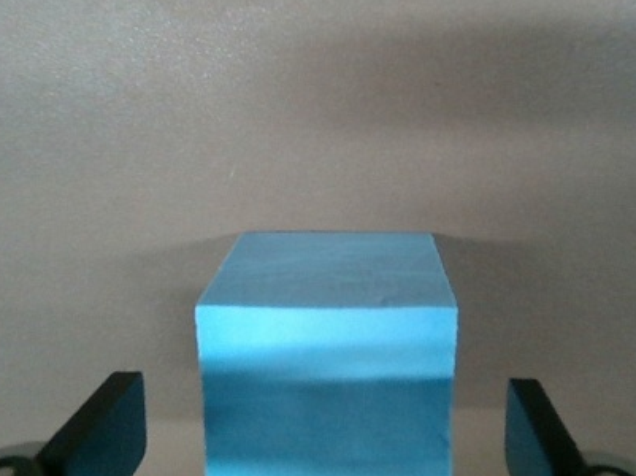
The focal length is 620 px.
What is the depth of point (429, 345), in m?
0.12
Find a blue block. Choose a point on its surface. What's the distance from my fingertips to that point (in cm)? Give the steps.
Where the fingertips would meet: at (326, 413), depth ≈ 16.4 cm
Blue block: at (325, 329), depth ≈ 12.4 cm
Ahead = object depth − fingertip depth = 12.4 − 16.4 = -4.0 cm
Right of the fingertips ≈ 0.2 cm
Down from the fingertips ≈ -3.2 cm
Straight-line distance = √(ahead² + right² + down²) = √((-4.0)² + 0.2² + (-3.2)²) = 5.1 cm
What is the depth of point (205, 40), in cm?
17.9
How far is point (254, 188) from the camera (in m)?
0.19
